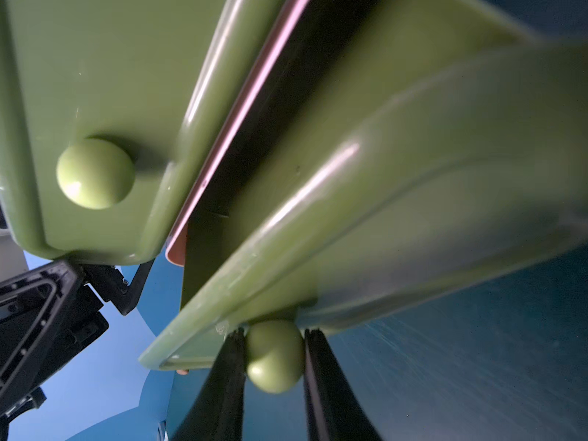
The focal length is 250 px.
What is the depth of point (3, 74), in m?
0.07
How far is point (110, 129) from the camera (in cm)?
8.3
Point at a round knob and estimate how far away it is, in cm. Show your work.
Location: (94, 167)
Endpoints: (79, 205), (110, 143)
Size in the image = sqrt((110 - 79)^2 + (205 - 143)^2) = 69 px
Actual size ≈ 2.2 cm
Distance from the camera = focal length * actual size / size in the image = 250 * 2.2 / 69 = 8.0 cm
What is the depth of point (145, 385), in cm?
63.7
